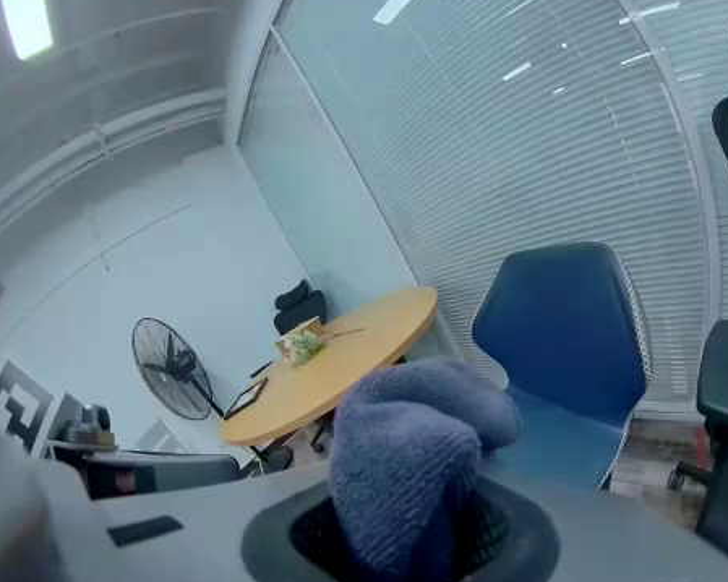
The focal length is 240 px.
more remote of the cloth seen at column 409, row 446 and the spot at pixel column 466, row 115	The spot at pixel column 466, row 115
